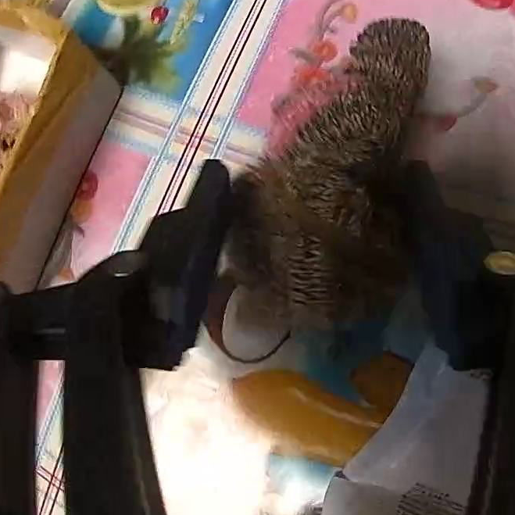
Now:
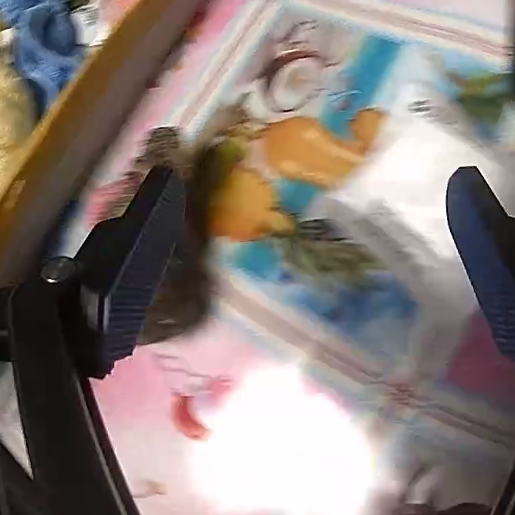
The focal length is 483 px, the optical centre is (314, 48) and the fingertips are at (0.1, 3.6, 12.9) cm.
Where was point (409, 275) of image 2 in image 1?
out of view
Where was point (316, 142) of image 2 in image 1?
[307, 405]
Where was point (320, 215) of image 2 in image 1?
[336, 502]
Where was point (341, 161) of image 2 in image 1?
[349, 428]
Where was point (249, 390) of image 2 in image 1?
out of view
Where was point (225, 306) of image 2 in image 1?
out of view
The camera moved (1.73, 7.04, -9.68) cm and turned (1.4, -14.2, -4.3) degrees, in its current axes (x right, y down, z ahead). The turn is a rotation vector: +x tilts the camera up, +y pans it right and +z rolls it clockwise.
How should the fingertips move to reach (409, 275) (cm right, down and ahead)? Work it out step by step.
Same point in image 1: out of view, so can't triangulate
Estimated depth ≈ 16.4 cm
Right of the camera ≈ 3.6 cm
Down from the camera ≈ 8.5 cm
Offset = (right, down, depth) − fingertips = (3.6, 8.5, 16.4) − (0.1, 3.6, 12.9) = (3.5, 4.9, 3.5) cm
Between the fingers? no
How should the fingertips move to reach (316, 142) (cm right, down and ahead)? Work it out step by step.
Same point in image 1: (307, 405)
Lens distortion: too large to triangulate
Estimated depth ≈ 20.9 cm
Right of the camera = (x − centre x) × depth / focal length = (316 − 314) × 20.9 / 483 = 0.1 cm
Down from the camera = (y − centre y) × depth / focal length = (142 − 48) × 20.9 / 483 = 4.1 cm
Offset = (right, down, depth) − fingertips = (0.1, 4.1, 20.9) − (0.1, 3.6, 12.9) = (0.0, 0.5, 8.0) cm
Between the fingers? no
